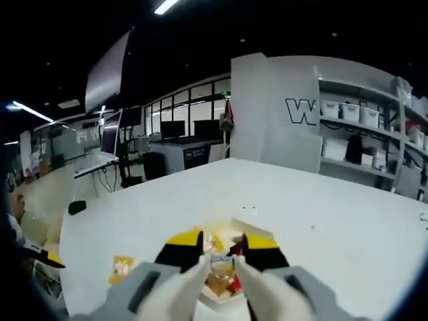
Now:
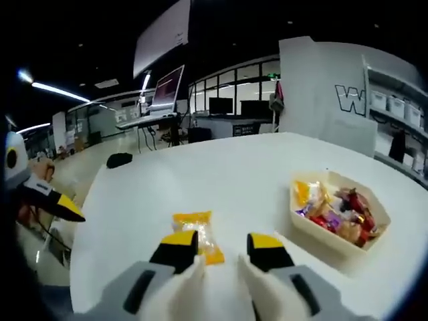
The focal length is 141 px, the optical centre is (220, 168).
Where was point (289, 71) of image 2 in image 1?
[239, 90]
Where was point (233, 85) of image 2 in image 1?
[187, 105]
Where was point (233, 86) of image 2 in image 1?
[187, 105]
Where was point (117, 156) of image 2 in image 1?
[75, 203]
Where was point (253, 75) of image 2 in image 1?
[206, 94]
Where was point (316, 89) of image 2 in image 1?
[266, 105]
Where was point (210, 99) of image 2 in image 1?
[163, 123]
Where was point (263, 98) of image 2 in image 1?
[215, 117]
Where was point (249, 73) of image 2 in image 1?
[202, 92]
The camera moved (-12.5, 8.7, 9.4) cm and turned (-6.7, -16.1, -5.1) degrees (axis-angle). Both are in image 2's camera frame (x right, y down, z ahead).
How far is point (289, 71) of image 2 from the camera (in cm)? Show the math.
Same point in image 1: (239, 90)
Lens distortion: too large to triangulate
Estimated depth ~ 186.1 cm
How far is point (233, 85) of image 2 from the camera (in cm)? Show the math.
Same point in image 1: (187, 105)
Lens distortion: too large to triangulate
Estimated depth ~ 384.5 cm
